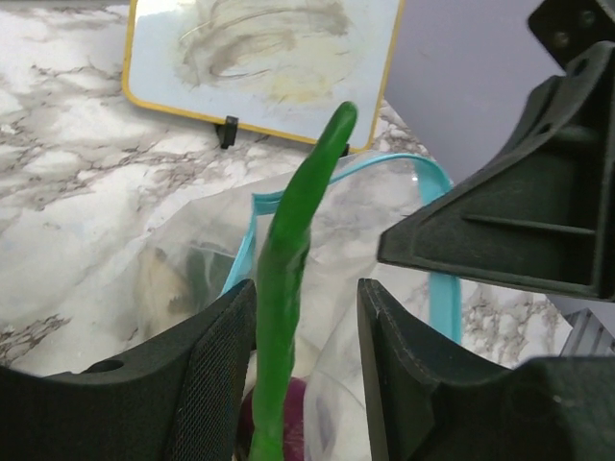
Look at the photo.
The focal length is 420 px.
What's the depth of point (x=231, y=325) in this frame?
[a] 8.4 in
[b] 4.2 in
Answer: b
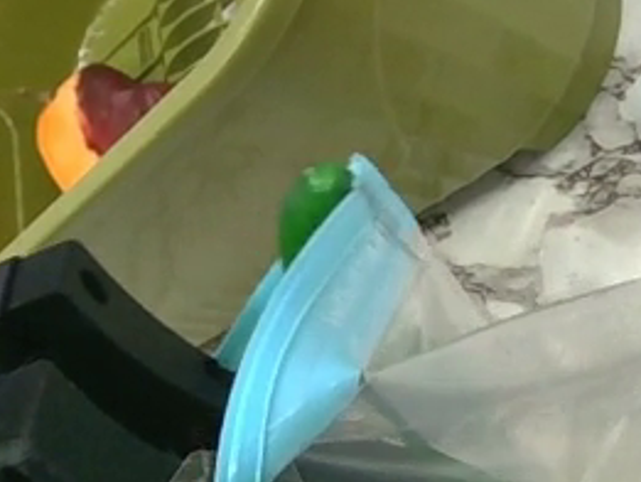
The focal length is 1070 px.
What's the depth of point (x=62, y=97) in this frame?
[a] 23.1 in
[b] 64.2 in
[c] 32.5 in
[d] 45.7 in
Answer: a
